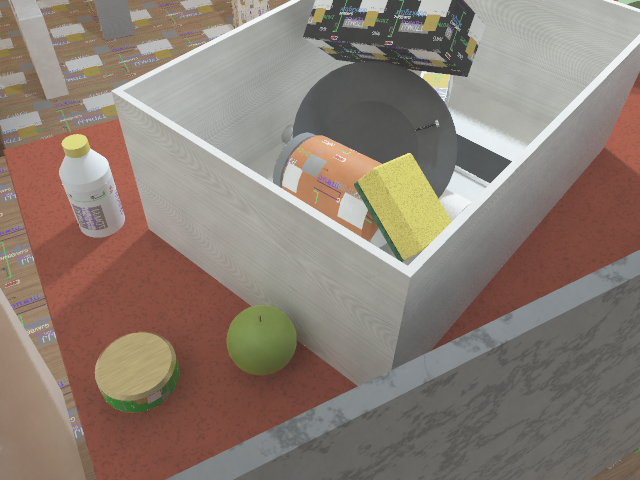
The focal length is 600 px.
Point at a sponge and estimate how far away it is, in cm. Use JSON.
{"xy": [403, 205], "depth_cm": 55.8}
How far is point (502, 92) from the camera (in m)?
1.026
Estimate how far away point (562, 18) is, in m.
0.889
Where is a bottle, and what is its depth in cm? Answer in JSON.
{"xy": [90, 188], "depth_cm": 74.9}
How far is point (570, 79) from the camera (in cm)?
93.3
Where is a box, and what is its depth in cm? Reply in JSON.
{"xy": [398, 33], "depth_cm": 69.9}
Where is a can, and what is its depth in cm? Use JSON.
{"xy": [137, 372], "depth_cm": 63.4}
